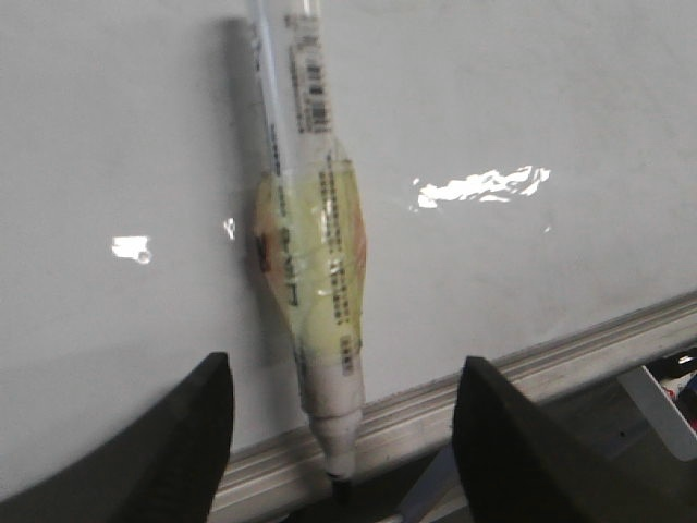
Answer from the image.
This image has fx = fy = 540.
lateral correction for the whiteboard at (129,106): left
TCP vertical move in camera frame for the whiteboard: up
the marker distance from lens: 12 cm
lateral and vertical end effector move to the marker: left by 1 cm; up by 3 cm
